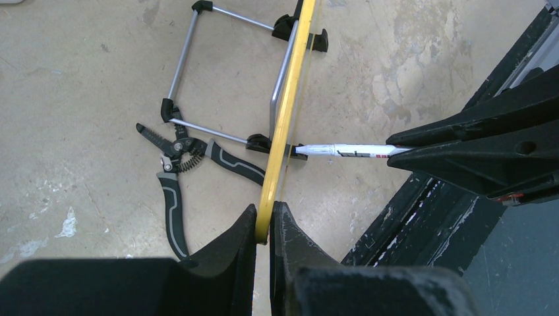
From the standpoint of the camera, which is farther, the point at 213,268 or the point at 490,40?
the point at 490,40

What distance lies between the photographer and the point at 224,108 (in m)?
0.334

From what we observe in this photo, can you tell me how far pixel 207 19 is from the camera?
34.2 cm

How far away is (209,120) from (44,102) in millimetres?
165

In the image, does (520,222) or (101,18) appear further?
(520,222)

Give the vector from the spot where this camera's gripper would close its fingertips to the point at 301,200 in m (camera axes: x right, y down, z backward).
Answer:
(0.029, 0.025, -0.199)

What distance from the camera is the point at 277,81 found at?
0.791 ft

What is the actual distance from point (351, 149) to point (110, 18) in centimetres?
30.4

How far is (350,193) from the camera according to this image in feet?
1.198

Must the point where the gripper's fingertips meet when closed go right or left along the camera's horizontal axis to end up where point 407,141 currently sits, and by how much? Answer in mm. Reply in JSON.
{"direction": "right", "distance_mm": 101}

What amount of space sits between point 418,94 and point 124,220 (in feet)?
1.360

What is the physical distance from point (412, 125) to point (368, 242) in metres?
0.177

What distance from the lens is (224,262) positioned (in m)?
0.073

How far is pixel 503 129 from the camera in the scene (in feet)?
0.614

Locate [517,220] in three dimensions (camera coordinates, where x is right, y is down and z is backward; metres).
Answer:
(0.351, 0.091, -0.422)

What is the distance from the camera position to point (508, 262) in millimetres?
408

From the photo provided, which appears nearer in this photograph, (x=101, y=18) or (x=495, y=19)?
(x=101, y=18)

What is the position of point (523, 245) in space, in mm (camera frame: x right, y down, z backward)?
(359, 127, -419)

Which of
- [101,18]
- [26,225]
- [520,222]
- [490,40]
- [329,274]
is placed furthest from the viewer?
[490,40]

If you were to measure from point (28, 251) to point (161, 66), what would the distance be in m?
0.228

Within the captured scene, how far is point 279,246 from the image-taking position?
89mm

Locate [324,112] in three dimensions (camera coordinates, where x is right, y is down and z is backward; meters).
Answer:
(0.053, -0.063, -0.369)

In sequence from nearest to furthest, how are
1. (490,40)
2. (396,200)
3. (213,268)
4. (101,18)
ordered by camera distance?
(213,268) → (101,18) → (396,200) → (490,40)

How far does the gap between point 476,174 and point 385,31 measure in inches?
11.23

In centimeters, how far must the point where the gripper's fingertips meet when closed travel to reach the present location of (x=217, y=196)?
18.6

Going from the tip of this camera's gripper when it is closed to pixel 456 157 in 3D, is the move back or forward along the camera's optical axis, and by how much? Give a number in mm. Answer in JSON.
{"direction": "forward", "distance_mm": 39}

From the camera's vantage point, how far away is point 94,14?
1.012 ft
